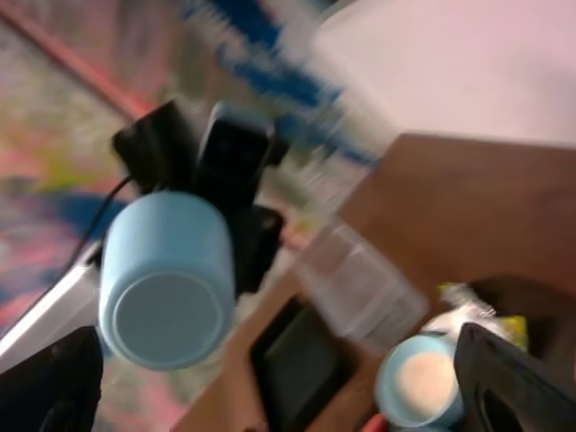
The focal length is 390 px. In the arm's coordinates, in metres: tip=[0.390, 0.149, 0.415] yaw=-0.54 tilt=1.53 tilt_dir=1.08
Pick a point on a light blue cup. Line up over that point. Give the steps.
Light blue cup: pixel (166, 310)
Going straight down, the gripper lands: below the picture
Offset right in the picture ~ -0.062 m
Offset up in the picture ~ 0.059 m
Picture right, in the arm's axes = (cos(yaw), sin(yaw)) = (cos(-0.54), sin(-0.54)) = (0.858, -0.514)
Picture up, in the arm's axes = (-sin(yaw), cos(yaw)) = (0.514, 0.858)
Move = offset right * picture right + offset up * picture up = -0.062 * (0.858, -0.514) + 0.059 * (0.514, 0.858) = (-0.023, 0.082) m
Target = tip + move = (0.390, 0.149) + (-0.023, 0.082) = (0.367, 0.231) m
Distance to move = sqrt((-0.023)**2 + 0.082**2) = 0.085 m
Lined up already (within 0.02 m)? 0.085 >= 0.02, so no
